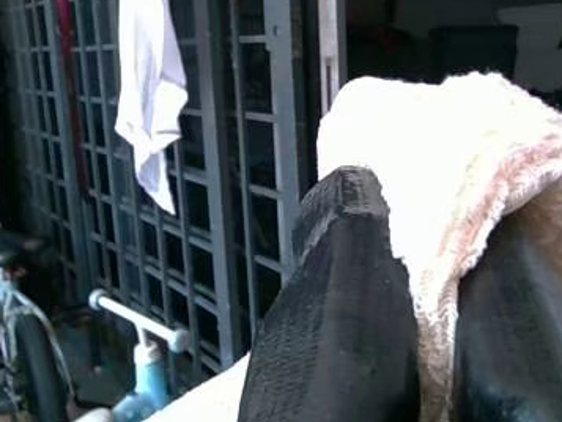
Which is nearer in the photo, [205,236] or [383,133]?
[383,133]

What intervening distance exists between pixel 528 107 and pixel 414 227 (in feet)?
0.070

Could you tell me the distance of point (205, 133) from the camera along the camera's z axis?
1148mm

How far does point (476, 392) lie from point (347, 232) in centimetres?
2.1

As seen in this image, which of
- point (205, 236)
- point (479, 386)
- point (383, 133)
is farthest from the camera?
point (205, 236)

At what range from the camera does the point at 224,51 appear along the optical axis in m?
1.113

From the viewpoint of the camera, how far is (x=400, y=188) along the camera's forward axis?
0.072 meters

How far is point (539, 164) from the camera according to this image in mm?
66

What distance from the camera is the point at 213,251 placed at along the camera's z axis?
1.227 m

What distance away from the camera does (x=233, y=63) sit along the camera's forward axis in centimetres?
109.4

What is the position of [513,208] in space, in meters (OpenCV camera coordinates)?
(0.025, 0.000, 0.067)

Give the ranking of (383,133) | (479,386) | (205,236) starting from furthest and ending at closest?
(205,236) → (383,133) → (479,386)

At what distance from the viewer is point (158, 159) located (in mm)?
1248

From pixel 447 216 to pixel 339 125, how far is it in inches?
1.53

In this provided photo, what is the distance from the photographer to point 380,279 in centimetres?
6.5

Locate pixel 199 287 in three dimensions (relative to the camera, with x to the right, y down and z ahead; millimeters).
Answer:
(-159, 150, 1326)

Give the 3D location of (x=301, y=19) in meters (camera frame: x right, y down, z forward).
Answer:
(0.034, -0.308, 1.010)

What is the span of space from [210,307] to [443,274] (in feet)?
4.157

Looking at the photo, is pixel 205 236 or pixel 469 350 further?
pixel 205 236

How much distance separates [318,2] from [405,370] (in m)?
1.010

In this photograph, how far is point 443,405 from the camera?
0.063 metres
